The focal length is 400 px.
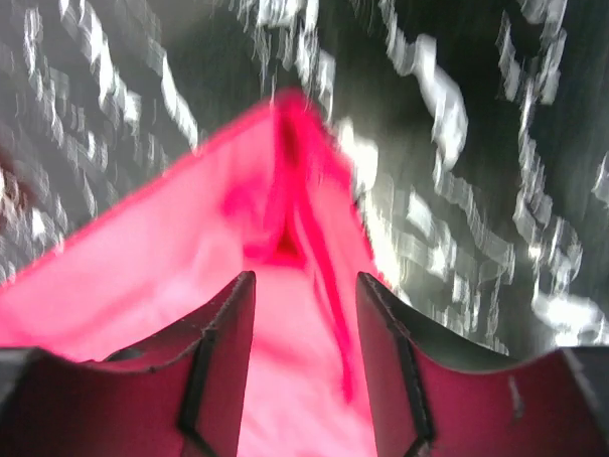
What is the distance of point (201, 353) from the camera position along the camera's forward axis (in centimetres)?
7.8

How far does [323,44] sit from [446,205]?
101mm

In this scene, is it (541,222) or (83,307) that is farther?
(83,307)

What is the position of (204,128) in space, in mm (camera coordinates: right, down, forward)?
(-61, -61, 241)

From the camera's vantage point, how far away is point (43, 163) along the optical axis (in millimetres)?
323

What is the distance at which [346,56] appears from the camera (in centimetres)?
18.7

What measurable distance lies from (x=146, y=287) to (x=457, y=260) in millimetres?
258

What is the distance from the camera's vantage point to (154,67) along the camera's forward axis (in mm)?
234

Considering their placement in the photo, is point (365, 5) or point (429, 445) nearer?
point (429, 445)

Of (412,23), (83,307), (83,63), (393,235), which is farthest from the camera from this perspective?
(83,307)

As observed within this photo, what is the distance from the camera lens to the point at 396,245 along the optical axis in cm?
22.7

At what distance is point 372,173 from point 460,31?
0.253 feet

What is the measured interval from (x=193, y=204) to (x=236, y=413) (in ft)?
0.613

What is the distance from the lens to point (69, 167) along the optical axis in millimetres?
312

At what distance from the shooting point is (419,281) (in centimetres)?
23.2

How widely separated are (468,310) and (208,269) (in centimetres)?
18.5

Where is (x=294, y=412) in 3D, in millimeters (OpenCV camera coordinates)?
(-9, 164, 351)

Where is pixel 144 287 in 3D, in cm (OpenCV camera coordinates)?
(-14.0, 5.2, 34.5)

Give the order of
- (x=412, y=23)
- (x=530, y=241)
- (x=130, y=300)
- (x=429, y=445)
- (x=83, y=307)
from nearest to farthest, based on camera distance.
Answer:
(x=429, y=445) → (x=412, y=23) → (x=530, y=241) → (x=130, y=300) → (x=83, y=307)

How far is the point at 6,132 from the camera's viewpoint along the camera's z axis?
12.74 inches

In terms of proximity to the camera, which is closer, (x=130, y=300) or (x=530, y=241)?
(x=530, y=241)

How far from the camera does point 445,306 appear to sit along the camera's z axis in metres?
0.234
